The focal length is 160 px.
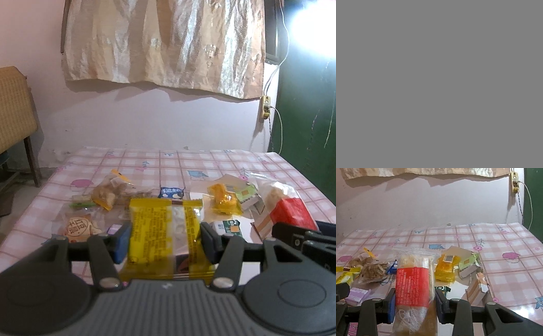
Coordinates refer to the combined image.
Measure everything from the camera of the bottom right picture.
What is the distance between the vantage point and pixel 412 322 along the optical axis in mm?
112

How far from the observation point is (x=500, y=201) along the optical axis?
1.16 metres

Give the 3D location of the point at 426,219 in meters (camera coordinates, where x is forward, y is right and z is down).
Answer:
(1.224, -0.094, -0.244)

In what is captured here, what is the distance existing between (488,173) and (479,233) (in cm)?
64.6

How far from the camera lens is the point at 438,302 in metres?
0.11

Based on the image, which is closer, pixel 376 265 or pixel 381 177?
pixel 376 265

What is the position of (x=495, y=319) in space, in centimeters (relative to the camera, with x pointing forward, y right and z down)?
(7.2, 2.8, 3.3)

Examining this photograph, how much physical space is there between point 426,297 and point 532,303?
31.5 centimetres

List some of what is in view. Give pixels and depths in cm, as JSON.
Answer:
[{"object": "table", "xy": [524, 267], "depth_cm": 44.5}, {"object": "red label", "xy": [414, 287], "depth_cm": 12.9}]

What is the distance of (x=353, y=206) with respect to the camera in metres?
1.13

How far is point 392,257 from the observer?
53.5 centimetres

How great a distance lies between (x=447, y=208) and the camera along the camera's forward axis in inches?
46.62

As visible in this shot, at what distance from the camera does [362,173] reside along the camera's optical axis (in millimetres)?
921

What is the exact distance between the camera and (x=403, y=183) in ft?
3.53

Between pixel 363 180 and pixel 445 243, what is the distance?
0.88m

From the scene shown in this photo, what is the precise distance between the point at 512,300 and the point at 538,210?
86.4 cm

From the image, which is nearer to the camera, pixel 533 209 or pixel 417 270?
pixel 417 270

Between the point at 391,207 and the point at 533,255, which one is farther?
the point at 391,207
